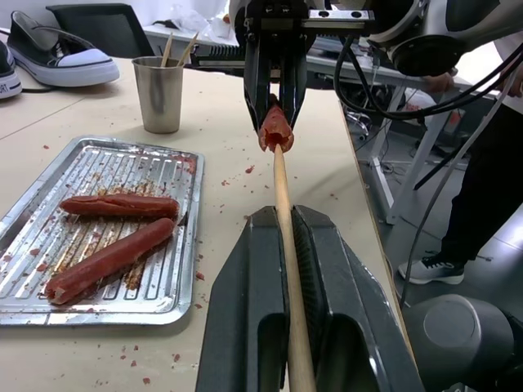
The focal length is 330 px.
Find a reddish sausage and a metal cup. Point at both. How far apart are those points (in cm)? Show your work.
Reddish sausage: pixel (275, 130), depth ≈ 15.0 cm
Metal cup: pixel (158, 93), depth ≈ 40.7 cm
Gap across the image ≈ 16.8 cm
Depth gap = 40.7 − 15.0 = 25.7 cm
Distance = √(gap across the image² + depth gap²) = √(16.8² + 25.7²) = 30.7 cm
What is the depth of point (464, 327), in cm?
33.1
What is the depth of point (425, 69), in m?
0.32
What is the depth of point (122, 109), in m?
0.49
